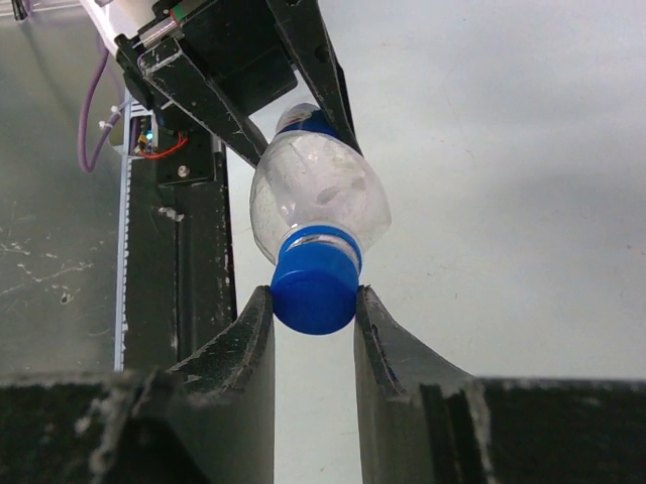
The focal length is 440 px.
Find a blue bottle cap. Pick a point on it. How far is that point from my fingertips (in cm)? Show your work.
Where the fingertips would meet: at (317, 295), depth ≈ 14.9 cm
Blue bottle cap: at (316, 286), depth ≈ 13.5 cm
Forward = object depth - fingertip depth = 13.5 - 14.9 = -1.4 cm
Right of the fingertips ≈ 0.0 cm
Down from the fingertips ≈ -0.4 cm
Straight-line distance = √(forward² + right² + down²) = √((-1.4)² + 0.0² + (-0.4)²) = 1.5 cm
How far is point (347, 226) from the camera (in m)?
0.171
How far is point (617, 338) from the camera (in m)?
0.460
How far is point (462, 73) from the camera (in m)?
0.601
